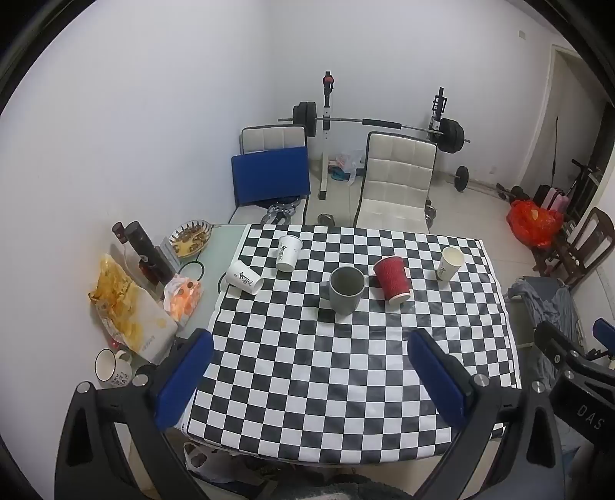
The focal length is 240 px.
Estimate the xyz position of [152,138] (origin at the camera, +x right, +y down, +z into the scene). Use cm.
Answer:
(-52.4, -40.9, 58.4)

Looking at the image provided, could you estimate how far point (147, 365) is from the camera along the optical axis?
0.488 m

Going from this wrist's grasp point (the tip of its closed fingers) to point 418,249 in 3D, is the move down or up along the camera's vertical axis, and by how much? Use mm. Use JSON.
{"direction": "up", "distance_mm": 72}

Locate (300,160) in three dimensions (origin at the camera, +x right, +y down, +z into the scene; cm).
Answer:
(-4.7, -58.5, 129.3)

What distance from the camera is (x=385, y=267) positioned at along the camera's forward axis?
597 mm

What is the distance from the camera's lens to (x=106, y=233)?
470mm

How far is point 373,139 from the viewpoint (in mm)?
1130

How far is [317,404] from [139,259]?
61.0 cm

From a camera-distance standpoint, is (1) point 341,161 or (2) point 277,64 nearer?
(2) point 277,64

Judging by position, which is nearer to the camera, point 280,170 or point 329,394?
point 329,394

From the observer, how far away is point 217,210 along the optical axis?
1157 millimetres

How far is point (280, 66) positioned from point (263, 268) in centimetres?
196.2

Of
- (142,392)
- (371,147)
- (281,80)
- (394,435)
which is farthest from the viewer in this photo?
(281,80)

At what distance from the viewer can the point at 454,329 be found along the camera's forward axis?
1.780ft

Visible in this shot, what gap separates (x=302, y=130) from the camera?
4.055 ft

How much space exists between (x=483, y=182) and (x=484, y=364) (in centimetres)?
278.6

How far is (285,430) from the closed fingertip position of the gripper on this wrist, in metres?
0.444

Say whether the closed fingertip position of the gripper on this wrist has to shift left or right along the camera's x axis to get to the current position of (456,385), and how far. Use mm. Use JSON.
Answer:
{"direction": "right", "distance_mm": 55}

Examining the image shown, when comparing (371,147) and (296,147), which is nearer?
(371,147)

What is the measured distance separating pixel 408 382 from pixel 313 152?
233.9 cm

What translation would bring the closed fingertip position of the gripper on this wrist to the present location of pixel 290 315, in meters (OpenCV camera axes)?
(-0.049, 0.107, 0.474)

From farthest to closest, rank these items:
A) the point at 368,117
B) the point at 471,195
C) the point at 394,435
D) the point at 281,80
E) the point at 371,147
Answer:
the point at 471,195
the point at 368,117
the point at 281,80
the point at 371,147
the point at 394,435

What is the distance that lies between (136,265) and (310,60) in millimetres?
2079

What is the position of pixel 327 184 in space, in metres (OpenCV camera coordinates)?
(0.186, -0.753, 2.257)

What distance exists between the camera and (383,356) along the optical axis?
52.0 cm

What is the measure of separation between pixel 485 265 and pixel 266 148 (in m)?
1.306

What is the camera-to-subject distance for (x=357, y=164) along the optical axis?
223.3 centimetres
